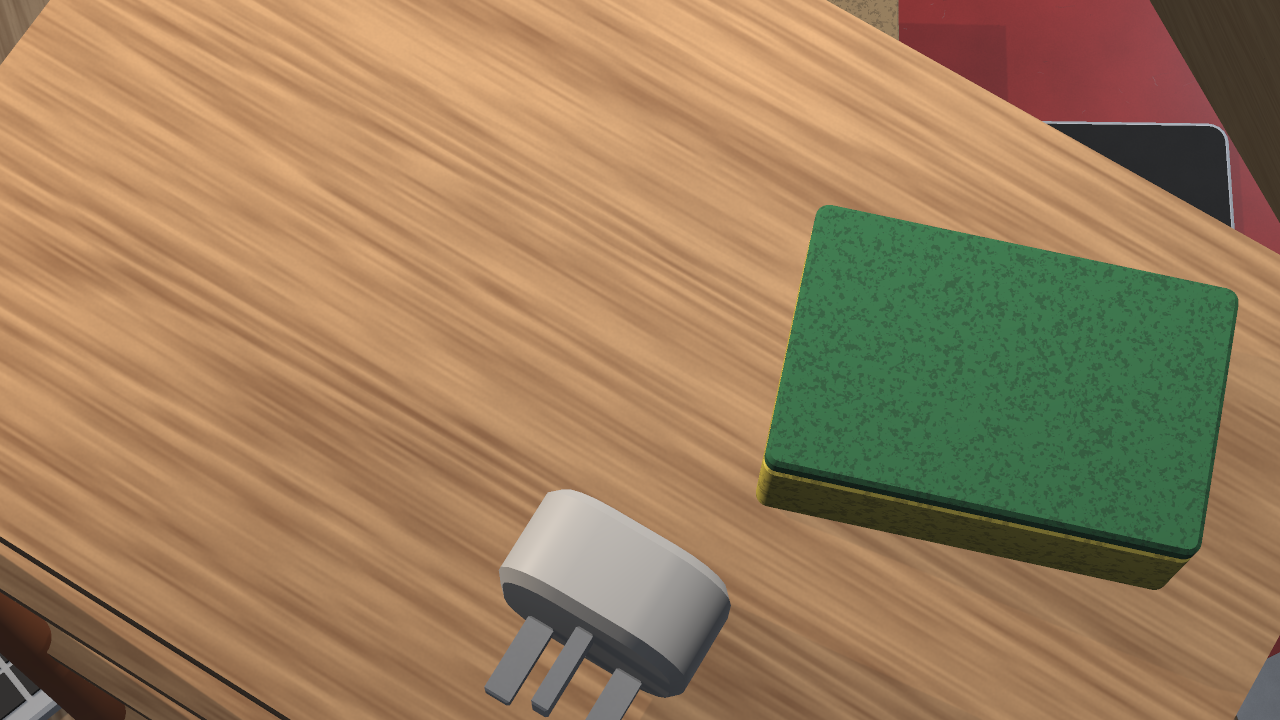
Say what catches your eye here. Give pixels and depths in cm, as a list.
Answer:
- charger (605,606): 51.6 cm

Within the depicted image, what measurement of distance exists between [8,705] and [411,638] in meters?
0.615

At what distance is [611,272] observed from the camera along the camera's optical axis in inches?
22.99

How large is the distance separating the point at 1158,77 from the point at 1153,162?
49 millimetres

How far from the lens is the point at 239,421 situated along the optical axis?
571 millimetres

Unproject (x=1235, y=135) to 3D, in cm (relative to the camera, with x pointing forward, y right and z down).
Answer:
(190.3, 44.6, -16.8)

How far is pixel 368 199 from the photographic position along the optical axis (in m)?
0.588

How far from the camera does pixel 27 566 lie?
0.706 metres

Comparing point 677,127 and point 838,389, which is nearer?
point 838,389

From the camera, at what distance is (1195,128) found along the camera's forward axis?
122.5cm

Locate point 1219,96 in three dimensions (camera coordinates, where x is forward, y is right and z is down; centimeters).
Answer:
(190.9, 43.5, -19.8)

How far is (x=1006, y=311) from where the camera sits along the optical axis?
545mm

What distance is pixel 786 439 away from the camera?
1.755 feet

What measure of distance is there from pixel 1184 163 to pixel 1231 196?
0.089 feet

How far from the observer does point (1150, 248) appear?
1.930 ft

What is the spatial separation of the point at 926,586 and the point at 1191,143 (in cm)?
70.6

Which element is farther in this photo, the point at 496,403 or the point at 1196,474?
the point at 496,403

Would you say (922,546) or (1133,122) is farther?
(1133,122)
